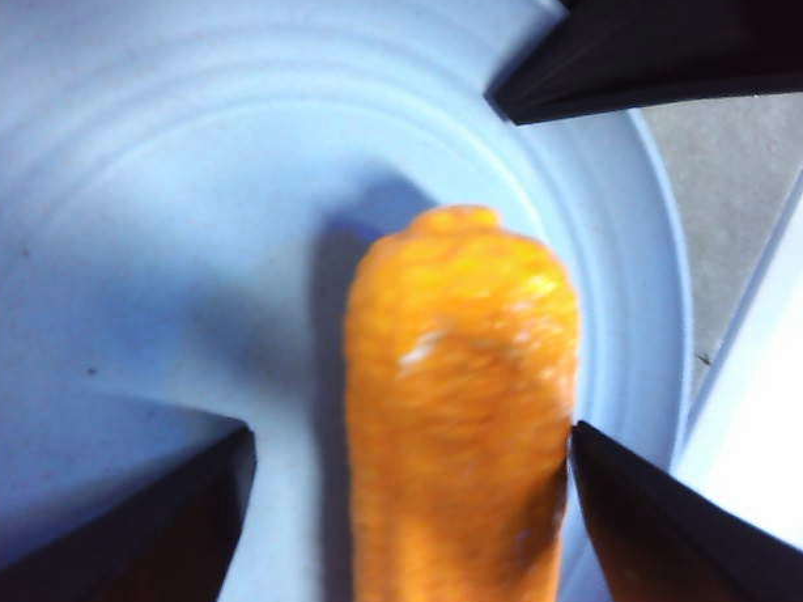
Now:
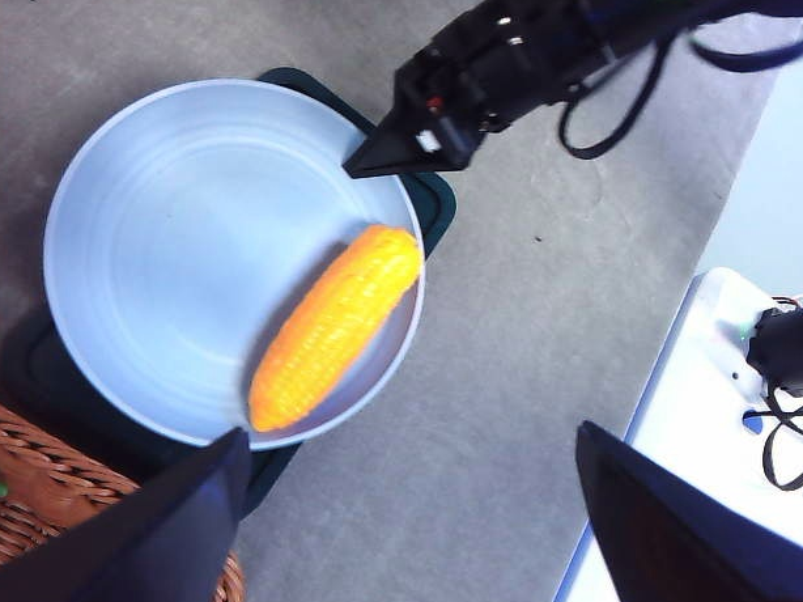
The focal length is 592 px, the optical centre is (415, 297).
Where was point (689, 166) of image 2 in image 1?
out of view
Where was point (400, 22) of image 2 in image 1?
out of view
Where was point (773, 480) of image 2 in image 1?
out of view
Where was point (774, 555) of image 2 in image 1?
on the gripper
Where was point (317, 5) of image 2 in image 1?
out of view
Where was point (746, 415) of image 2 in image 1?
out of view
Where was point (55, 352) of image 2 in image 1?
out of view
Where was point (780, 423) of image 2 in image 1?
out of view
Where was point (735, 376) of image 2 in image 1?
out of view
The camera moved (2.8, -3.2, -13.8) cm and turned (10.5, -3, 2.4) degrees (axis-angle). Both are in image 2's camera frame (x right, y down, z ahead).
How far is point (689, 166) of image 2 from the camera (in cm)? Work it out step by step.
Same point in image 1: out of view, so can't triangulate
Depth ≈ 52.0 cm
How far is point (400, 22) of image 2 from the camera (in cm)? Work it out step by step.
Same point in image 1: out of view, so can't triangulate
Depth ≈ 46.5 cm
